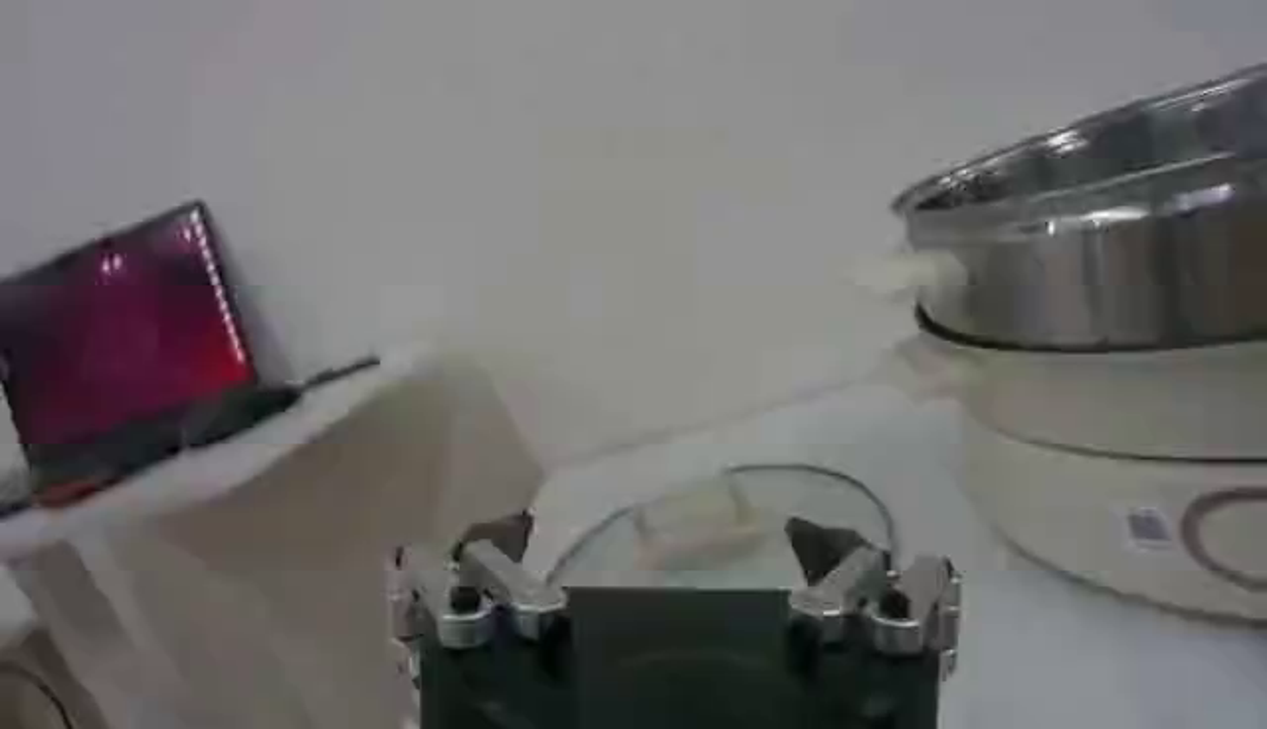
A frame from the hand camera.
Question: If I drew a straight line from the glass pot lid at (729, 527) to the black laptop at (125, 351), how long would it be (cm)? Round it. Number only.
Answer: 84

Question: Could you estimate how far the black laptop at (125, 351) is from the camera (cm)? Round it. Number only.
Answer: 86

